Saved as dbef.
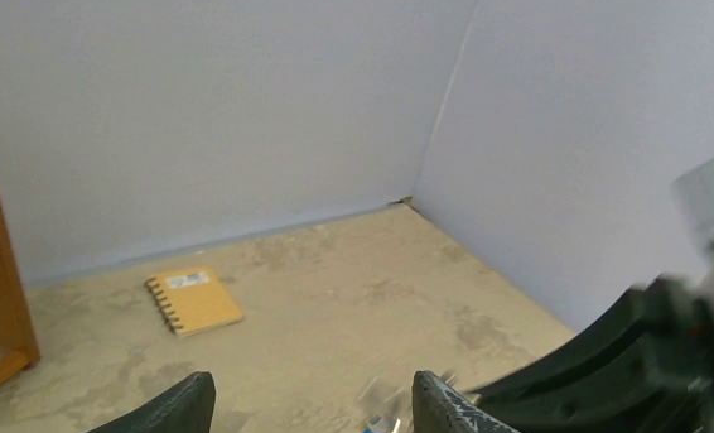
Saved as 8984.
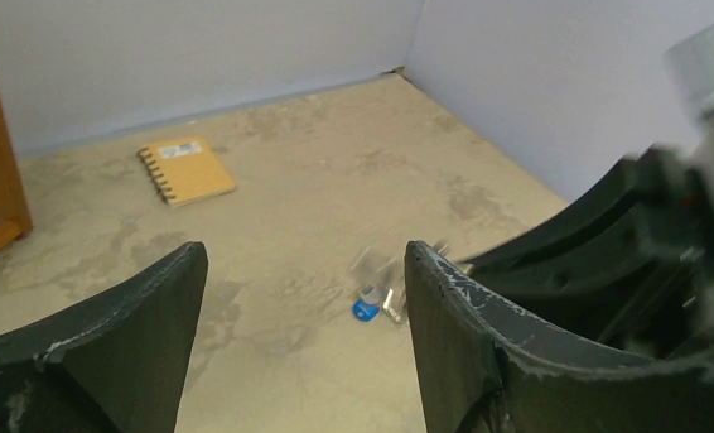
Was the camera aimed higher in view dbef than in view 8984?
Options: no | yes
yes
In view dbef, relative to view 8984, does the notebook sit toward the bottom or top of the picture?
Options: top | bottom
bottom
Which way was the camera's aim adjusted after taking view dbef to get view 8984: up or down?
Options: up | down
down
